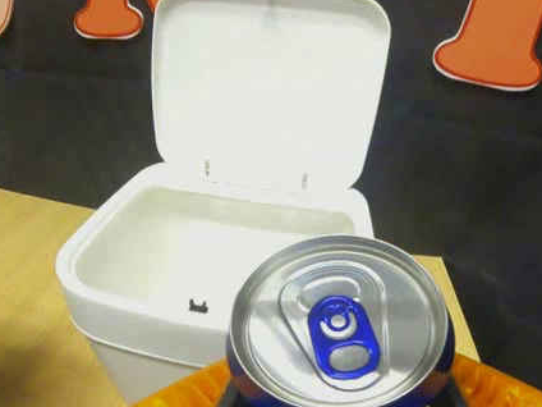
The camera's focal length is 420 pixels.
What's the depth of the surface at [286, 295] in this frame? 10.8 cm.
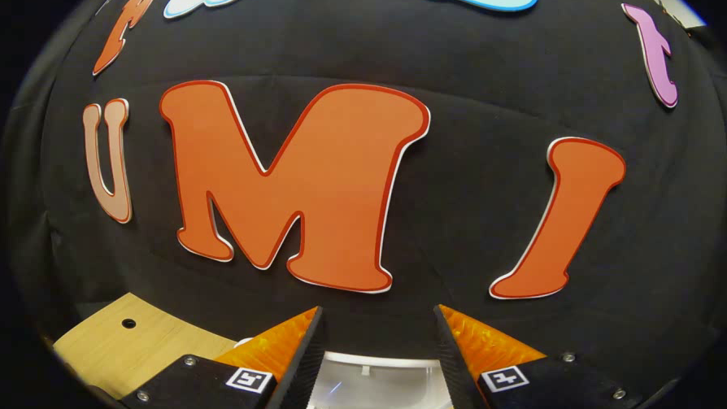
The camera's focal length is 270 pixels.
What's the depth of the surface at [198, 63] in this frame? 22.6 cm.
